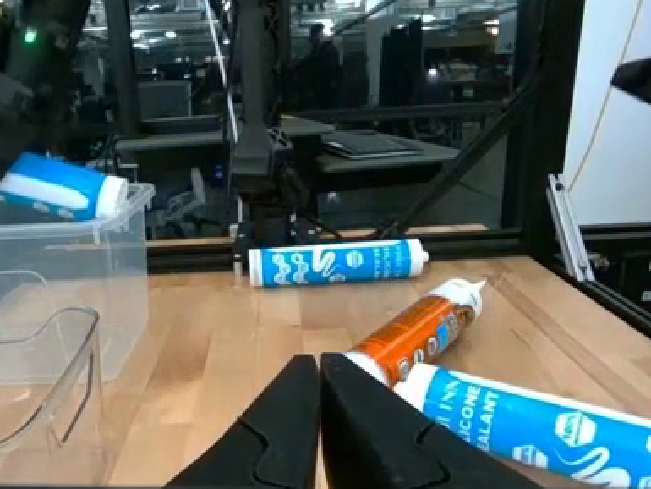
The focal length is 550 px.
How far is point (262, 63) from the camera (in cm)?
68.5
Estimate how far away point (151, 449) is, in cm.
40.6
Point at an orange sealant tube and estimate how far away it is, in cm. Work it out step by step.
Position in the image: (418, 335)
Edge pixels: (407, 308), (440, 353)
Span in pixels = sqrt((440 - 407)^2 + (353 - 308)^2) = 56 px
Actual span: about 4.9 cm
Depth = focal length * actual span / span in pixels = 550 * 4.9 / 56 = 48.1 cm
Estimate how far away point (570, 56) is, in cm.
70.3
